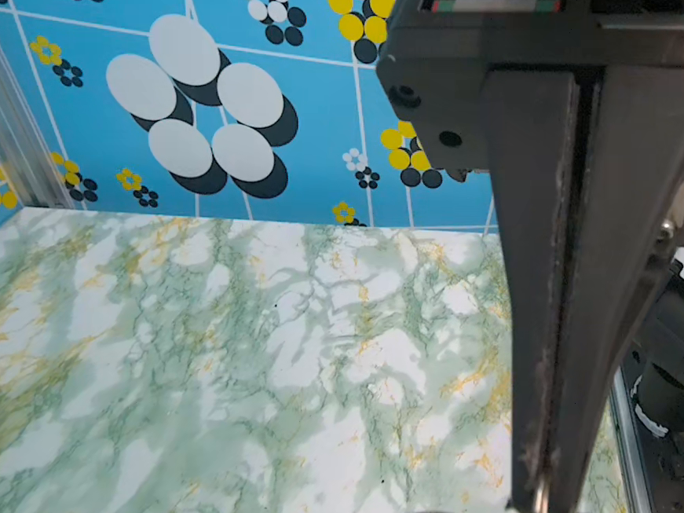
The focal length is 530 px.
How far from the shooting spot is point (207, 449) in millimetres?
498

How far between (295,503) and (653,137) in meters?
0.420

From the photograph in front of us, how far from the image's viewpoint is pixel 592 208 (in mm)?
89

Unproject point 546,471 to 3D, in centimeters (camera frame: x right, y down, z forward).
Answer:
(3.6, 3.6, 8.9)

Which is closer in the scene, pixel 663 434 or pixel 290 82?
pixel 663 434

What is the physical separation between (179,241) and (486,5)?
654 millimetres

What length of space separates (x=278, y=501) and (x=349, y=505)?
0.179 feet

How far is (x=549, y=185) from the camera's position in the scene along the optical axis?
0.094 m

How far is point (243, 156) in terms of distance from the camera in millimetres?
772

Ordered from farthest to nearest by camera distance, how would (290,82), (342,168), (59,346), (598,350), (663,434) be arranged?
(342,168) > (290,82) > (59,346) > (663,434) > (598,350)

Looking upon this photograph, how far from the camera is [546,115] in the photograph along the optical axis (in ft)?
0.315

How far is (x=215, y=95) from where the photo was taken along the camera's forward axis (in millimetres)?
728

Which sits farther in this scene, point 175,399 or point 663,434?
point 175,399

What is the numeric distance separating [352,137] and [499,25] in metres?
0.613

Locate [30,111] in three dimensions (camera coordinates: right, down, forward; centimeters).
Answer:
(-36.3, -17.0, 80.6)

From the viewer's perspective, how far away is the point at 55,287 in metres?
0.688

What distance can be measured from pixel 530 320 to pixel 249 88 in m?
0.664

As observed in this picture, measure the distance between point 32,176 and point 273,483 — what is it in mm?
560

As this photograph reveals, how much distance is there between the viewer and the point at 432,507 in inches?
16.52

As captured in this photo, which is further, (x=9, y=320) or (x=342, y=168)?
(x=342, y=168)

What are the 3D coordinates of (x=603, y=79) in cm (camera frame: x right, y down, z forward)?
(5.0, -3.2, 9.2)

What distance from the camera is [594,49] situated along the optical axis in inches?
3.68

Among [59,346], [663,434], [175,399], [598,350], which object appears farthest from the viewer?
[59,346]
